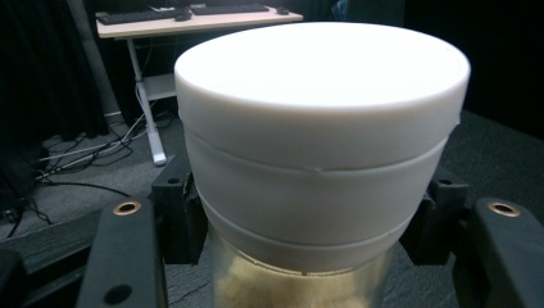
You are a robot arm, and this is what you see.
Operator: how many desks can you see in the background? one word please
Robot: one
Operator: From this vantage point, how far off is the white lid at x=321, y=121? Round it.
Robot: about 5 cm
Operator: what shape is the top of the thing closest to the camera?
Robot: round and flat
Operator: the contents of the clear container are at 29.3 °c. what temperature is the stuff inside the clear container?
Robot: 29.3 °c
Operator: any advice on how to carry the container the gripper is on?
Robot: keep it upright and hold it firmly without squeezing too hard, in case the clear part can crack.
